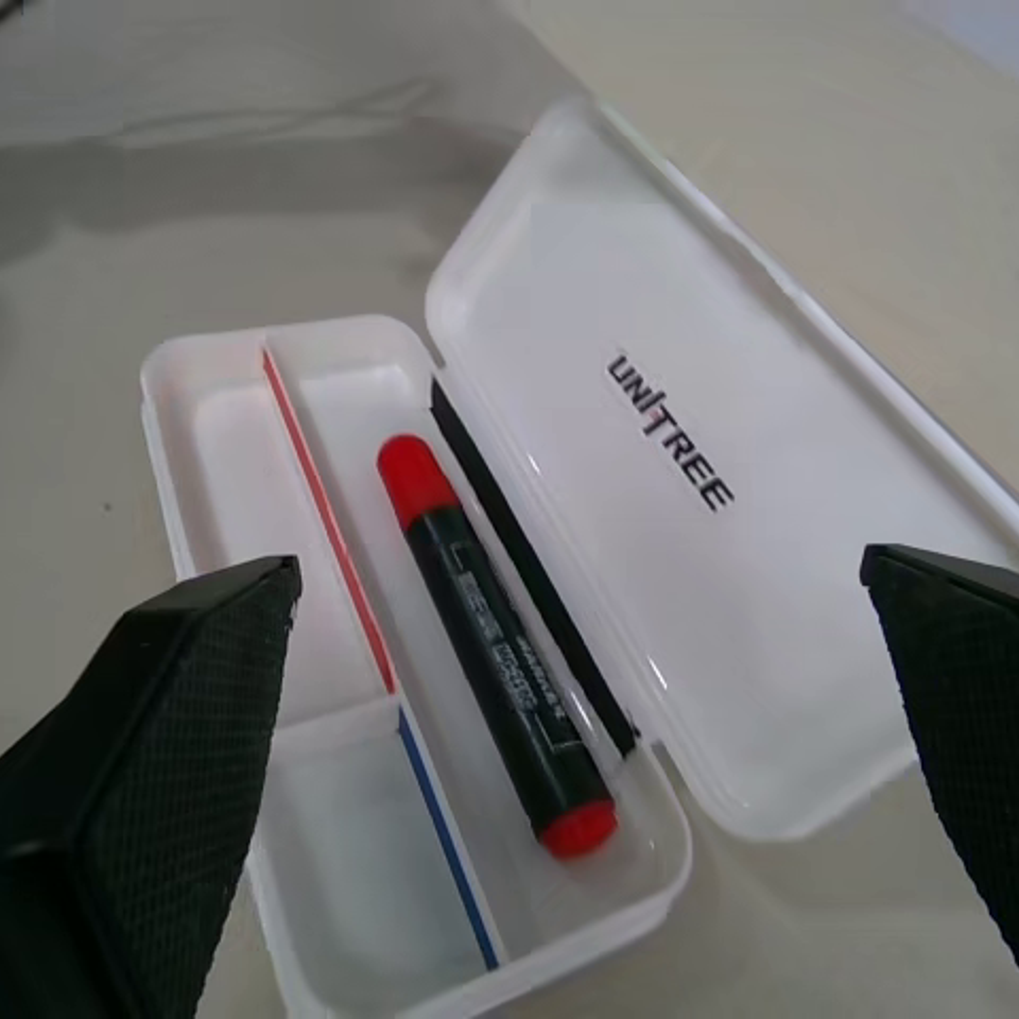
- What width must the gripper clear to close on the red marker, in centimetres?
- Approximately 1.7 cm.
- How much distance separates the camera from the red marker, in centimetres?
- Approximately 19.9 cm.
